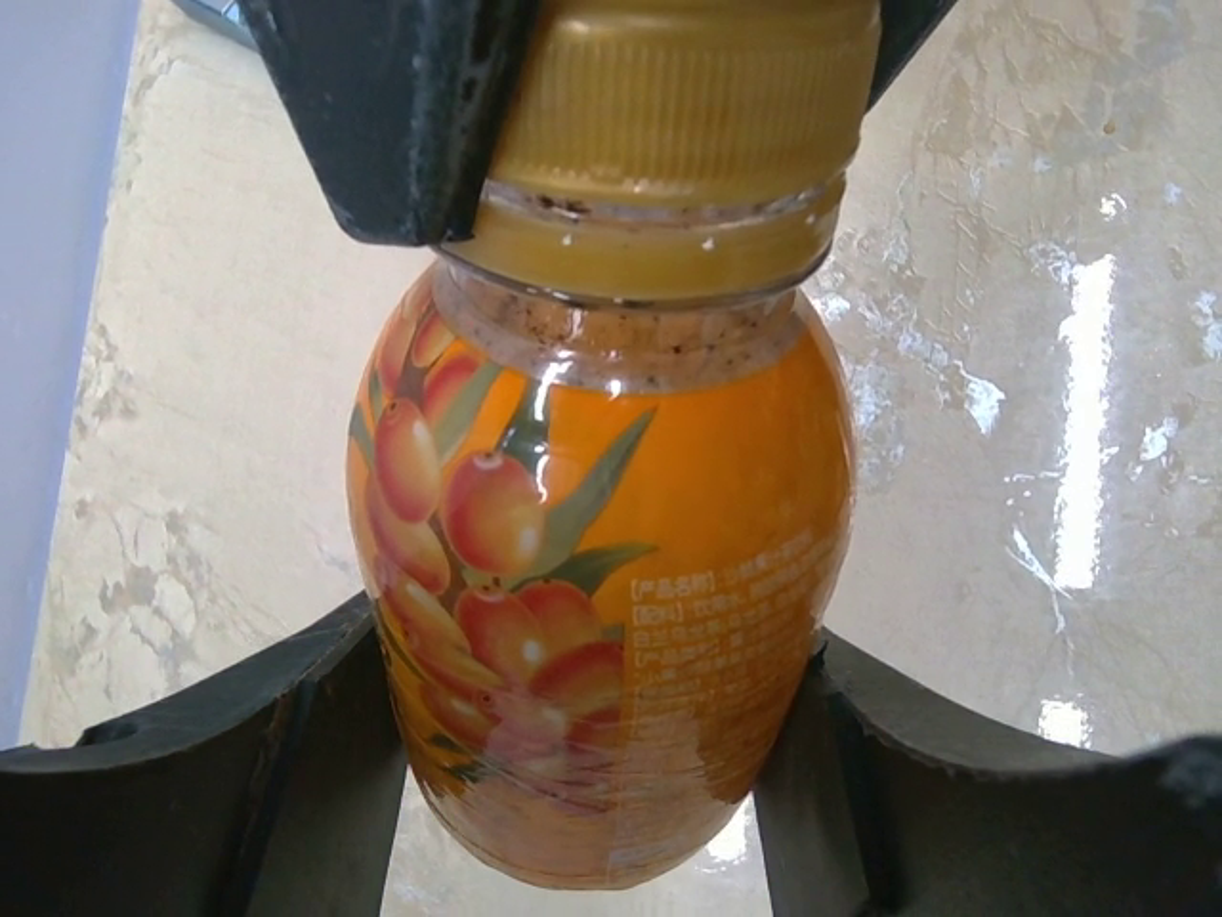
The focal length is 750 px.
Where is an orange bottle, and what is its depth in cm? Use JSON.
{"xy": [600, 444], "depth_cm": 6.4}
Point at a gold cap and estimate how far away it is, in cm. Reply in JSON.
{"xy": [676, 148], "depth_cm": 5.3}
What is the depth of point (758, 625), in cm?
7.6
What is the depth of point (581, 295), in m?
0.060
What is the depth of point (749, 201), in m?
0.057
